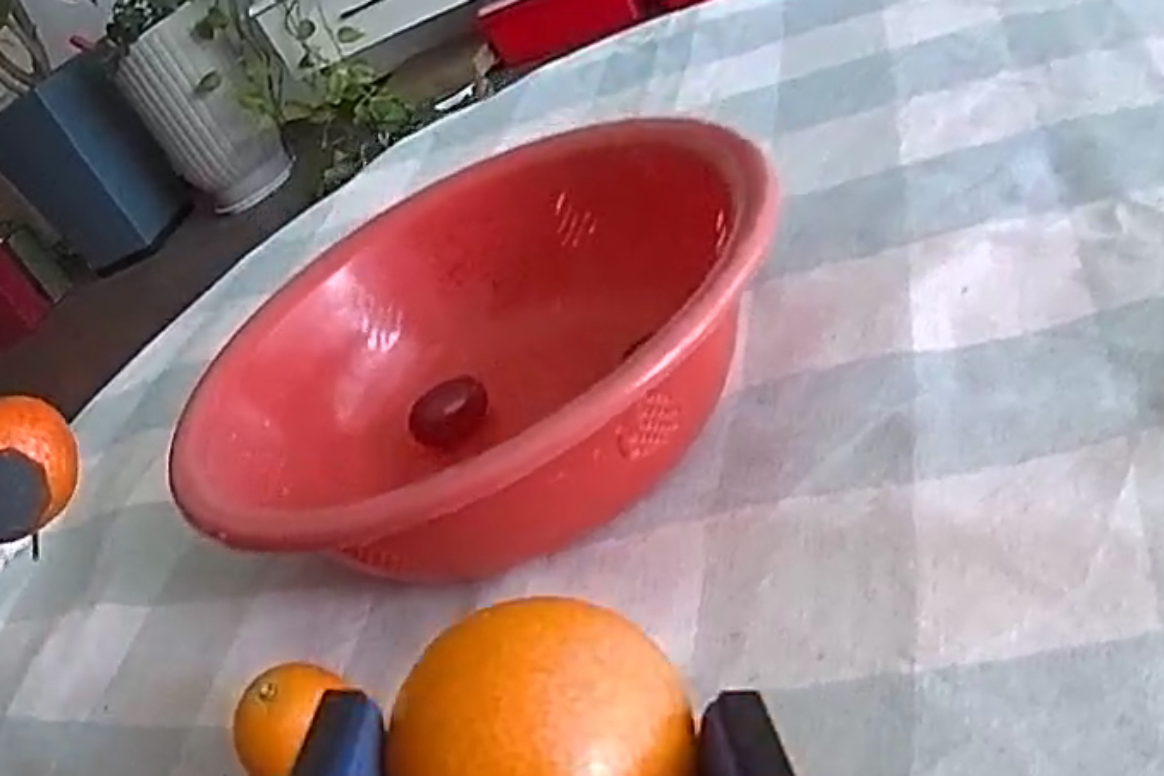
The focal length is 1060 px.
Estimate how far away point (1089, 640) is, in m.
0.193
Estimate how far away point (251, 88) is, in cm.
225.3
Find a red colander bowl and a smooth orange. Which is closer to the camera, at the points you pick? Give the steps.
Red colander bowl: at (556, 295), depth ~ 38.1 cm
Smooth orange: at (537, 752), depth ~ 11.2 cm
Comparison: 11.2 < 38.1
Closer: smooth orange
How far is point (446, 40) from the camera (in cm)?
235.9
